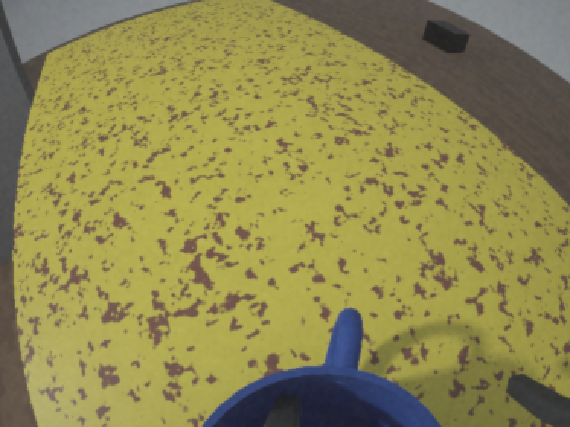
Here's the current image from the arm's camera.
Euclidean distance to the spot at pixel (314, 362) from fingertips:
8.6 cm
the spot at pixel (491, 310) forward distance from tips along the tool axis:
10.5 cm
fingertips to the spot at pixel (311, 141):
25.4 cm
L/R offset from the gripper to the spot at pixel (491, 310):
9.6 cm to the right
